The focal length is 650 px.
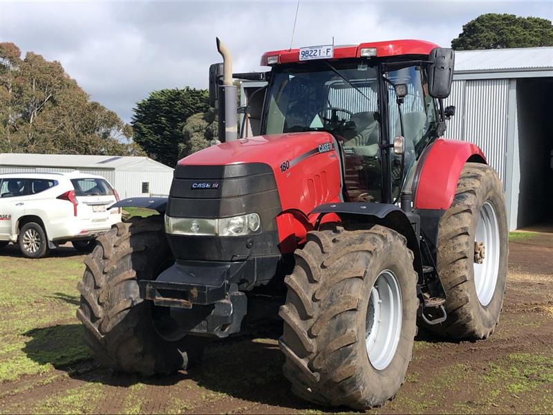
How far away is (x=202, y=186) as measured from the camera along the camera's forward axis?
4.47m

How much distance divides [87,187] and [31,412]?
30.3 ft

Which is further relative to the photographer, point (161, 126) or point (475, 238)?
point (161, 126)

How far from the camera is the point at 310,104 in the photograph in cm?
570

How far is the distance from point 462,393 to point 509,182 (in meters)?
14.9

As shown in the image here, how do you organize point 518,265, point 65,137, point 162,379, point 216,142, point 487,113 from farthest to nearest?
point 65,137
point 487,113
point 518,265
point 216,142
point 162,379

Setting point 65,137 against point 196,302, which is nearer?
point 196,302

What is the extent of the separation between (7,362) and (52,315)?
6.18ft

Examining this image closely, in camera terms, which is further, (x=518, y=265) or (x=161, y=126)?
(x=161, y=126)

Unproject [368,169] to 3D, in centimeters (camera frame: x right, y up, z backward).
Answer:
(79, 33, -556)

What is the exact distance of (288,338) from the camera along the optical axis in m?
4.09

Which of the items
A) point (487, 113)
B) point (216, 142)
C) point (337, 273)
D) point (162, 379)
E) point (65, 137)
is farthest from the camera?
point (65, 137)

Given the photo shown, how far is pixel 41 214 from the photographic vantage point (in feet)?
42.4

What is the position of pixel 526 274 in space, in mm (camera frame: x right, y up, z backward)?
(4126, -1113, -10711)

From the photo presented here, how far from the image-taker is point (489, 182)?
255 inches

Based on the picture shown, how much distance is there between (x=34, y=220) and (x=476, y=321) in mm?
9893

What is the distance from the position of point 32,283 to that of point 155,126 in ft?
150

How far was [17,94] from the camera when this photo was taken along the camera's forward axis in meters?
49.1

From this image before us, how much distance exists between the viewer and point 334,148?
211 inches

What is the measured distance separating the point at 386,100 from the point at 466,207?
1248 mm

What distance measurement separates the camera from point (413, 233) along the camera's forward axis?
516cm

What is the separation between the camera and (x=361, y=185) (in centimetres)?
557

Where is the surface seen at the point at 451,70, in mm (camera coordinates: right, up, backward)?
(1435, 1122, -5332)
